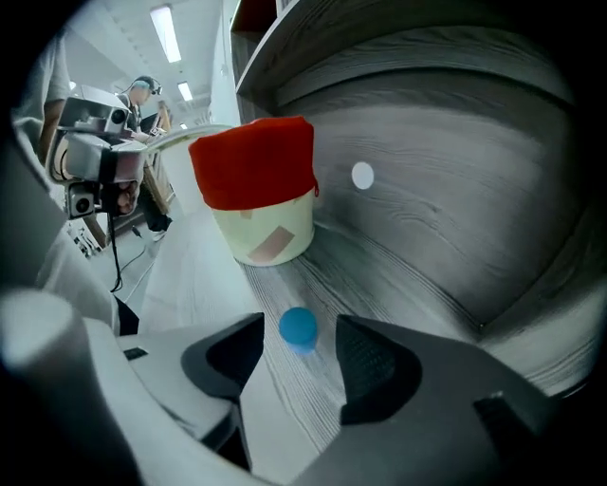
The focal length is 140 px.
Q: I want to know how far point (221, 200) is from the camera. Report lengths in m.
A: ~0.159 meters
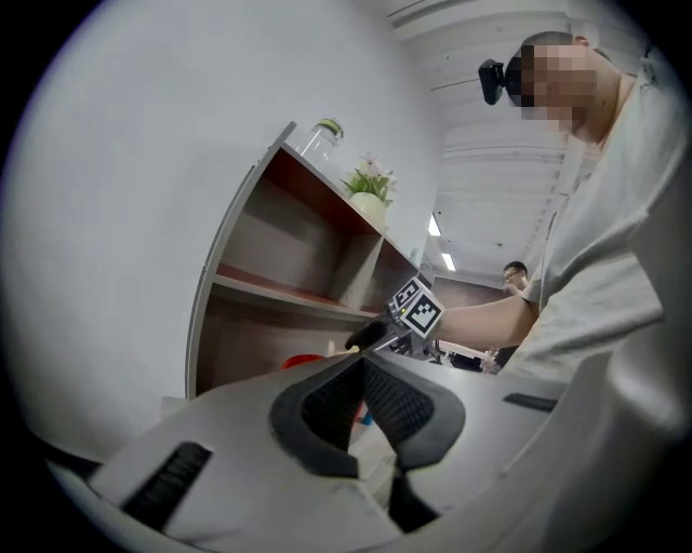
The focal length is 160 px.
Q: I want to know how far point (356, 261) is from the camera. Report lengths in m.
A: ~0.438 meters
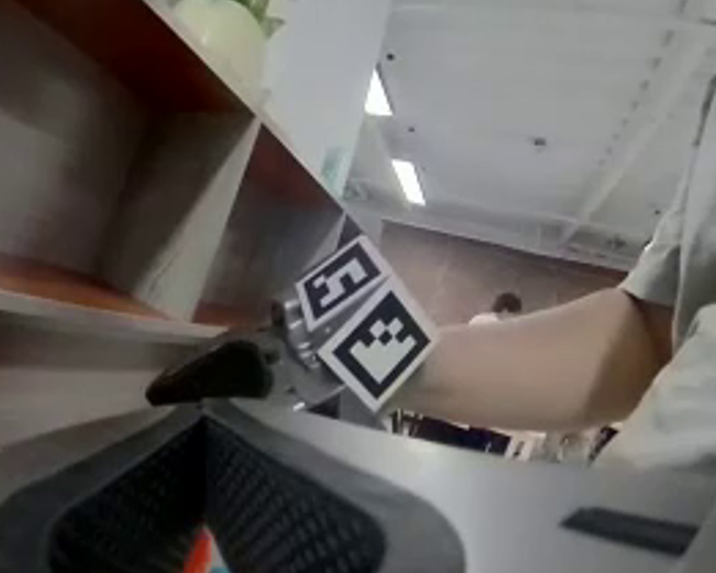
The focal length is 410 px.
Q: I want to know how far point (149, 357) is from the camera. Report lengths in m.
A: ~0.507 meters
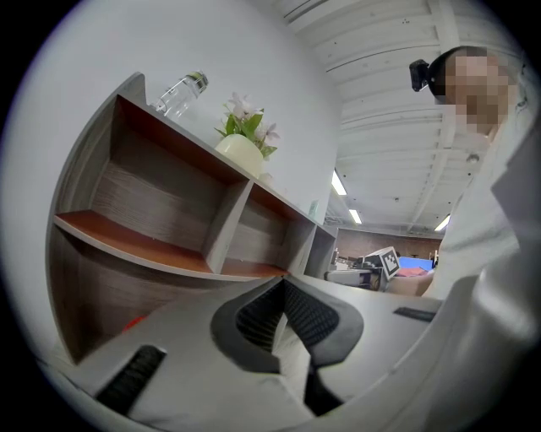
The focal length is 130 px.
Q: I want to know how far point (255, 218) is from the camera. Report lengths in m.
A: ~0.433 meters
